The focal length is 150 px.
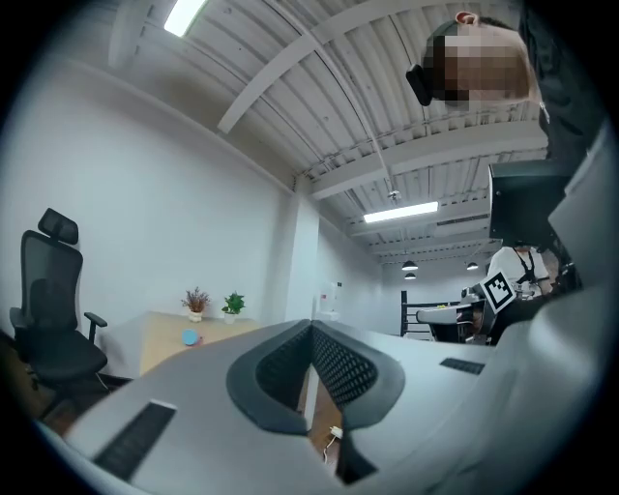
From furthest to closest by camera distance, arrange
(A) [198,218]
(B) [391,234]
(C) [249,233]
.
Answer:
(B) [391,234] > (C) [249,233] > (A) [198,218]

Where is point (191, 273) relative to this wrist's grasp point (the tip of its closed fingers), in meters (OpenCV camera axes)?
(-1.736, 0.321, 1.607)

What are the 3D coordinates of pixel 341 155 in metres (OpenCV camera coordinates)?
(0.656, -2.079, 2.937)

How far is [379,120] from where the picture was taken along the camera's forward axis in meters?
2.05

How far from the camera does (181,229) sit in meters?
1.64

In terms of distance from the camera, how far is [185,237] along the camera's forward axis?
1684 millimetres

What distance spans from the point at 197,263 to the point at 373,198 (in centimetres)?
466.6

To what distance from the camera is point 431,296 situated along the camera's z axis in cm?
572.0

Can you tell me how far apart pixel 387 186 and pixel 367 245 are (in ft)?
13.25

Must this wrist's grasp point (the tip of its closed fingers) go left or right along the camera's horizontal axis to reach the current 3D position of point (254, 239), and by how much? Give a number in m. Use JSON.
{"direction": "left", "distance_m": 1.118}

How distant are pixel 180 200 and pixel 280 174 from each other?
211.5 cm

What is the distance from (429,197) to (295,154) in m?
4.14

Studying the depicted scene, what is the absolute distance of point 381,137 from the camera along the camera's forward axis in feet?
7.71

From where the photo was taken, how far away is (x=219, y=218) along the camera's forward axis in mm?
2139

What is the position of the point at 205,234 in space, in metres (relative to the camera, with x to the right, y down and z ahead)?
(-1.649, -0.194, 1.940)

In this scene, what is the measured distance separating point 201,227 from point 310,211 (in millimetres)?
2405

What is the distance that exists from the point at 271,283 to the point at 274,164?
2.61 meters

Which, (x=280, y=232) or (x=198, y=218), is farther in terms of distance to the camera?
(x=280, y=232)

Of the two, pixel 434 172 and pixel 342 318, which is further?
pixel 342 318

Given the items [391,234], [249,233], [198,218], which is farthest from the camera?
[391,234]

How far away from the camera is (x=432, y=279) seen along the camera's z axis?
5907 millimetres

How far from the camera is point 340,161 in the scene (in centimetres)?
312.9

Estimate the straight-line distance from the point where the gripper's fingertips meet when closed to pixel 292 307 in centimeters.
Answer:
287.9

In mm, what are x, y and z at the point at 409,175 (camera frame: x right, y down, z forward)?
(2497, -1853, 3134)

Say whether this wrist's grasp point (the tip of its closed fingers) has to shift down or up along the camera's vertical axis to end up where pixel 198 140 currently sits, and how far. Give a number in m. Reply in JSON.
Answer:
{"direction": "up", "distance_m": 1.890}

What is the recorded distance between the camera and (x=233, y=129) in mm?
2158

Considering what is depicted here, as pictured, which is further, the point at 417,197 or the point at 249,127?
the point at 417,197
